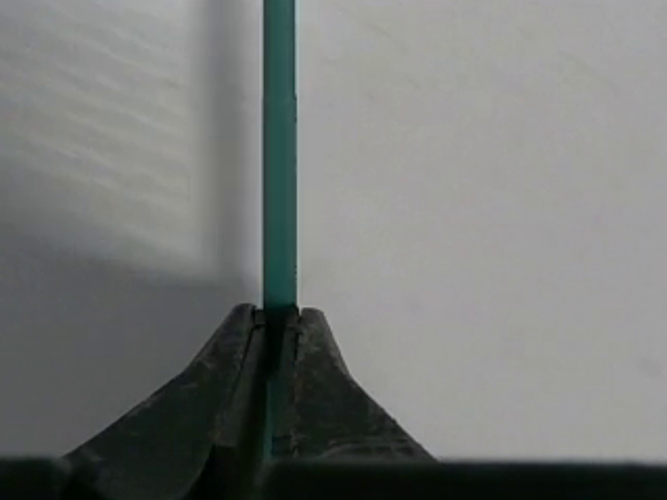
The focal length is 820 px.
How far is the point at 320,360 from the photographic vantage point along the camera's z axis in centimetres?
11.4

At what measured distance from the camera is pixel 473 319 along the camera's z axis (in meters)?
0.188

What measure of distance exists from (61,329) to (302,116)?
0.061 metres

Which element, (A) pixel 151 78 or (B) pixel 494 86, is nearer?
(A) pixel 151 78

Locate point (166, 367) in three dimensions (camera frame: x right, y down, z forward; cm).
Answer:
(-3.4, 2.4, 16.5)

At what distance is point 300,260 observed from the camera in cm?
16.7

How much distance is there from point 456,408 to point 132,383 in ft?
0.255

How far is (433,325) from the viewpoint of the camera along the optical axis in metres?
0.185

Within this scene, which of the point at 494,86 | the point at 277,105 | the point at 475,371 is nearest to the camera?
the point at 277,105

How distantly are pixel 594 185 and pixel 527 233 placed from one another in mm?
19

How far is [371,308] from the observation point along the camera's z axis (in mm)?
177

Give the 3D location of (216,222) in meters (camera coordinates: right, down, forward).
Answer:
(-0.023, -0.005, 0.157)

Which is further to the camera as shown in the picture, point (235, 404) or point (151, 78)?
point (151, 78)

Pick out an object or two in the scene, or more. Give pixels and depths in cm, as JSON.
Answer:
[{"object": "thin green chopstick", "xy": [279, 34], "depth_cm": 13.6}]

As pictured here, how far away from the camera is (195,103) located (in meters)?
0.147

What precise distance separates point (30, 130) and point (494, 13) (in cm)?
9.1

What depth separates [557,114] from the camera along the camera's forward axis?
17.5cm

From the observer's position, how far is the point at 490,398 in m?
0.199
